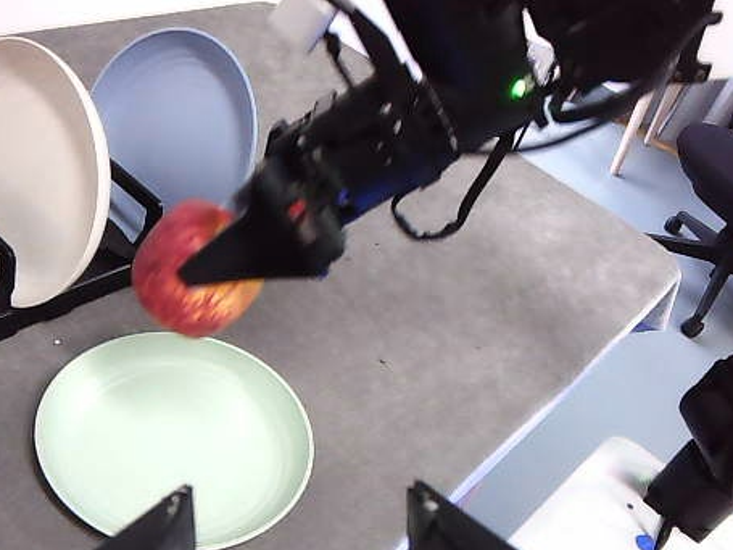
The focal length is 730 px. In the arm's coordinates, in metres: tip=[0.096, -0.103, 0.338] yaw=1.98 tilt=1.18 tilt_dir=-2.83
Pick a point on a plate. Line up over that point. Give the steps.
Plate: pixel (174, 434)
Going straight down, the gripper lands: below the picture
Gap right in the picture ~ -0.020 m
Gap up in the picture ~ 0.286 m
Picture right, in the arm's axes = (cos(yaw), sin(yaw)) = (cos(1.98), sin(1.98)) = (-0.398, 0.917)
Picture up, in the arm's axes = (-sin(yaw), cos(yaw)) = (-0.917, -0.398)
Move = gap right * picture right + gap up * picture up = -0.020 * (-0.398, 0.917) + 0.286 * (-0.917, -0.398) = (-0.254, -0.132) m
New position = tip + move = (0.096, -0.103) + (-0.254, -0.132) = (-0.158, -0.235) m
Distance to move = sqrt((-0.254)**2 + (-0.132)**2) = 0.286 m
Lined up already (within 0.02 m)? 0.286 >= 0.02, so no
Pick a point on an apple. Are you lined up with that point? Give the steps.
Apple: pixel (169, 284)
Going straight down, the gripper lands: below the picture
Gap right in the picture ~ -0.040 m
Gap up in the picture ~ 0.270 m
Picture right, in the arm's axes = (cos(yaw), sin(yaw)) = (cos(1.98), sin(1.98)) = (-0.398, 0.917)
Picture up, in the arm's axes = (-sin(yaw), cos(yaw)) = (-0.917, -0.398)
Move = gap right * picture right + gap up * picture up = -0.040 * (-0.398, 0.917) + 0.270 * (-0.917, -0.398) = (-0.232, -0.144) m
New position = tip + move = (0.096, -0.103) + (-0.232, -0.144) = (-0.136, -0.247) m
Distance to move = sqrt((-0.232)**2 + (-0.144)**2) = 0.273 m
Lined up (within 0.02 m)? 0.273 >= 0.02, so no
